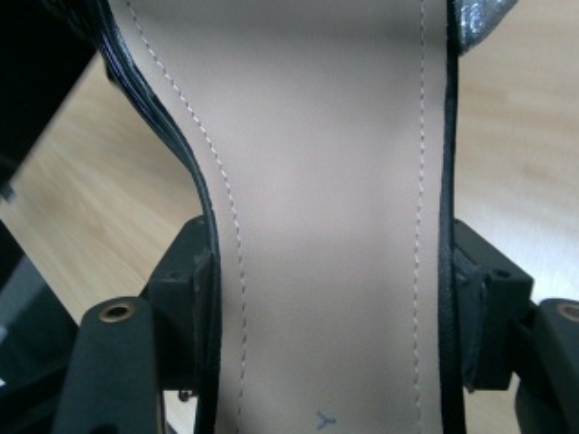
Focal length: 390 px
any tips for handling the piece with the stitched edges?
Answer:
Hold it lightly by its dark edges so the smooth surface doesn't get scuffed or creased.
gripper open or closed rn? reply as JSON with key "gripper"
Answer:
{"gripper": "open"}
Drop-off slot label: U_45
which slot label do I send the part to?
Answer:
Send it to slot U_45.
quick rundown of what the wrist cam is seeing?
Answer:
A beige, leather-like piece with pale stitching along both sides and dark edges fills the middle of the view, with a small blue mark near the bottom. Black gripper parts sit on either side of it. Behind it is a light wood-grain surface, with dark areas on the left.
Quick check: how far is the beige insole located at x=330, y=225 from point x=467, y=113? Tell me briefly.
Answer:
Roughly 29.7 centimetres.
